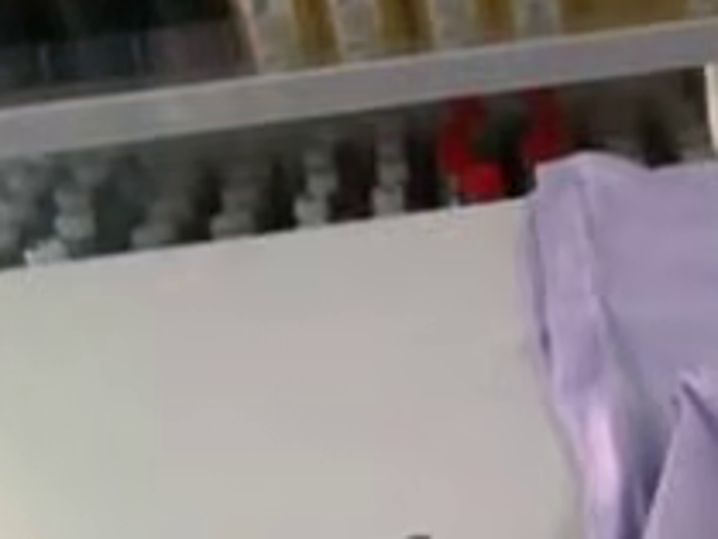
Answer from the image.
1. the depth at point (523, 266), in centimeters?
around 38.9 centimeters
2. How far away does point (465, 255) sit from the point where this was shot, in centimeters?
around 40.6 centimeters
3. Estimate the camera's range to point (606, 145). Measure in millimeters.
around 1102 millimeters
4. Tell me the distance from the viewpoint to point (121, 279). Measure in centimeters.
around 43.9 centimeters
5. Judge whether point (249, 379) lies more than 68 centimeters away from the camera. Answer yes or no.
no
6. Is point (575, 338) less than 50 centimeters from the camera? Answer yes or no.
yes
